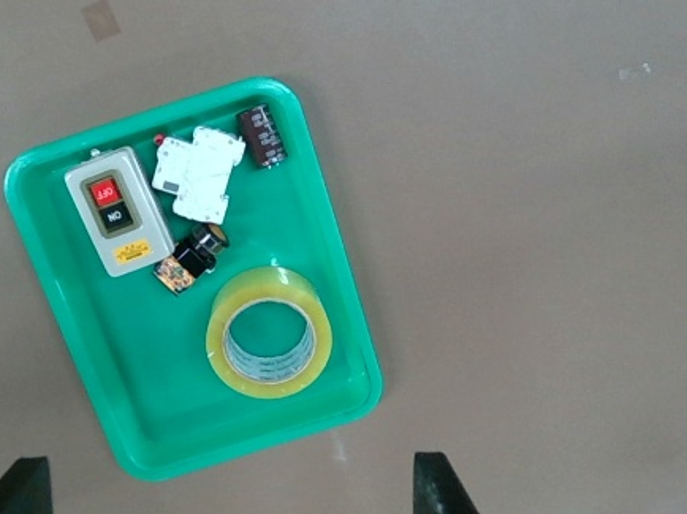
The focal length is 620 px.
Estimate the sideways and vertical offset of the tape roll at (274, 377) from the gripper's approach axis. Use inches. right 0.4 inches; down 4.0 inches
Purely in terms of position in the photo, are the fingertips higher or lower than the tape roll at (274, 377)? lower
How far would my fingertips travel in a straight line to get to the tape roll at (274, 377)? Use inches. 15.7 inches
